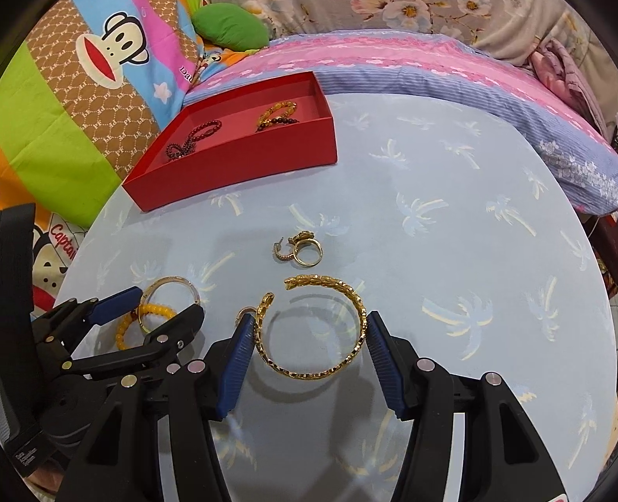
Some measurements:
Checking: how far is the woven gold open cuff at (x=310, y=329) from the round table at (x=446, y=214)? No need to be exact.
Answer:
5in.
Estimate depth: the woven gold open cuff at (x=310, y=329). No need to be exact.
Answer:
6in.
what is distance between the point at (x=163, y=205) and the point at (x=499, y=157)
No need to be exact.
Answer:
16in.
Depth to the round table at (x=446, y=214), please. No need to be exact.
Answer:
7in.
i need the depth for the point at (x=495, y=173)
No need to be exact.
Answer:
8in.
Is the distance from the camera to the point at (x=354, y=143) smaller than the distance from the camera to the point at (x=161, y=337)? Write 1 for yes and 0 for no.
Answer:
0
